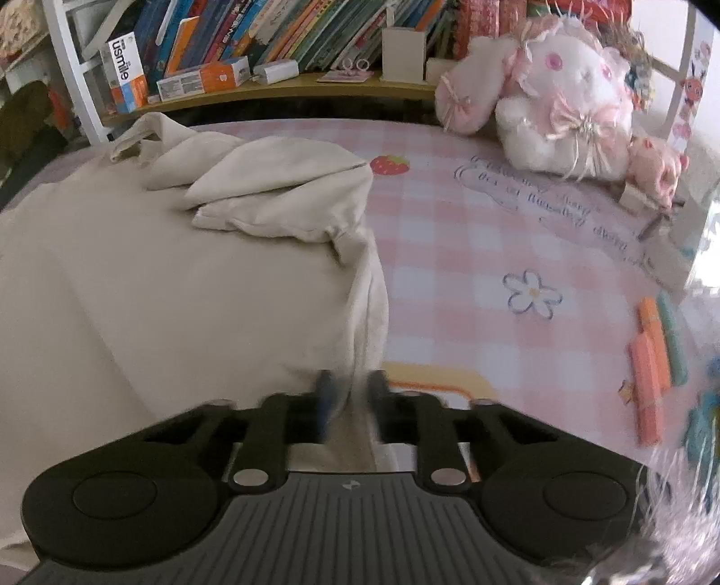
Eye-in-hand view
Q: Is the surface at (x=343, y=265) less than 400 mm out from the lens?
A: yep
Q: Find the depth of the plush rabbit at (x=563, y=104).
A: 222 mm
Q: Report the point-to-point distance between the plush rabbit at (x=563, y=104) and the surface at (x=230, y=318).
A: 329 mm
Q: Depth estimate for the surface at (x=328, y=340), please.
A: 162 mm
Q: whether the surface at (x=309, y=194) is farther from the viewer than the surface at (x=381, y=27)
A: nope
